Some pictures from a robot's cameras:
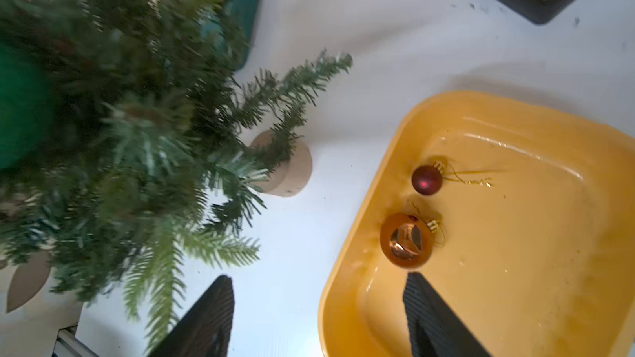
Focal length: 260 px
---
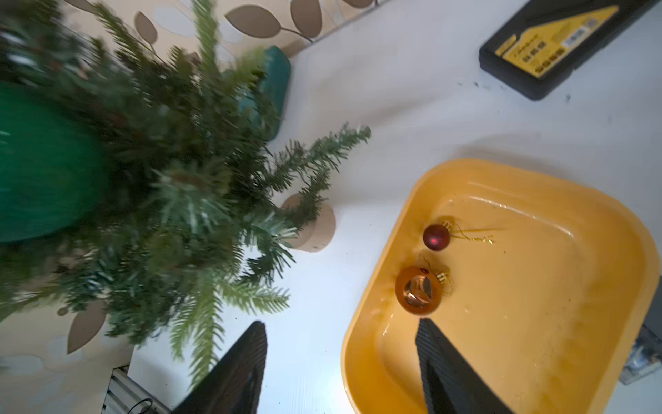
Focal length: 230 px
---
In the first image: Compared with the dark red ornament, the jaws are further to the left in the image.
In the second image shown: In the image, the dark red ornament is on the right.
